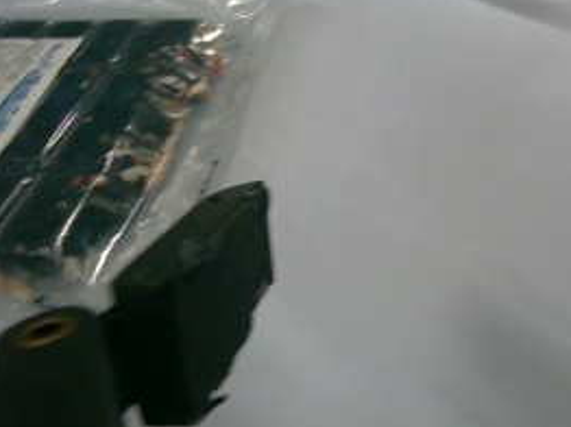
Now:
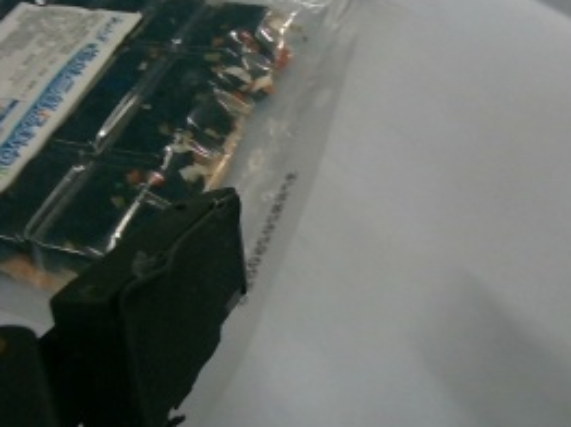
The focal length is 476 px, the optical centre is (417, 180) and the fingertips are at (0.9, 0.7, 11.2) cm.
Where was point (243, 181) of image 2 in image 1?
[180, 176]
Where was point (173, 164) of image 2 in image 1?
[114, 167]
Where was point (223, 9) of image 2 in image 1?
[157, 27]
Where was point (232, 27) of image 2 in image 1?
[166, 41]
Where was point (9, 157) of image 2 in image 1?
out of view
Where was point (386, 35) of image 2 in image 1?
[310, 34]
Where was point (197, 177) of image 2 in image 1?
[138, 177]
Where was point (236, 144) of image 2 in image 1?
[174, 145]
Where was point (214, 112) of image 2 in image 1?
[152, 118]
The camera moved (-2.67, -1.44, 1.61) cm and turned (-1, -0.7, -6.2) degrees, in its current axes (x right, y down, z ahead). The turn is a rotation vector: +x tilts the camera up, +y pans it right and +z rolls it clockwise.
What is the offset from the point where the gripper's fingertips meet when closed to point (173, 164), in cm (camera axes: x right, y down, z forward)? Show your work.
In image 1: (114, 167)
Lens distortion: small
With the camera's turn undone = (114, 167) rotated by (1, 0.7, 6.2) degrees = (125, 127)
Shift in x = 125 − 173 = -48 px
Pixels from centre = 125 − 417 = -292 px
Depth = (focal length × move right − pixels from centre × move ahead) / shift = (476 × (-2.67) − (-292) × 1.61) / (-48) = (-1270.92 − (-470.12)) / (-48) = -800.8 / (-48) = 16.7 cm
Right of the camera = (x − centre x) × depth / focal length = (173 − 417) × 16.7 / 476 = -8.6 cm
Down from the camera = (y − centre y) × depth / focal length = (164 − 180) × 16.7 / 476 = -0.6 cm
From the fingertips = (right, down, depth) − fingertips = (-8.6, -0.6, 16.7) − (0.9, 0.7, 11.2) = (-9.5, -1.3, 5.5) cm
If I closed now, would that point be between the fingertips? no
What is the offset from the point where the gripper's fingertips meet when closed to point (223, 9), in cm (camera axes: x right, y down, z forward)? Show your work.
In image 1: (157, 27)
Lens distortion: small
With the camera's turn undone = (157, 27) rotated by (1, 0.7, 6.2) degrees = (181, -8)
Shift in x = 181 − 223 = -42 px
Pixels from centre = 181 − 417 = -236 px
Depth = (focal length × move right − pixels from centre × move ahead) / shift = (476 × (-2.67) − (-236) × 1.61) / (-42) = (-1270.92 − (-379.96)) / (-42) = -890.96 / (-42) = 21.2 cm
Right of the camera = (x − centre x) × depth / focal length = (223 − 417) × 21.2 / 476 = -8.6 cm
Down from the camera = (y − centre y) × depth / focal length = (9 − 180) × 21.2 / 476 = -7.6 cm
From the fingertips = (right, down, depth) − fingertips = (-8.6, -7.6, 21.2) − (0.9, 0.7, 11.2) = (-9.5, -8.3, 10.0) cm
If I closed now, would that point be between the fingertips? no
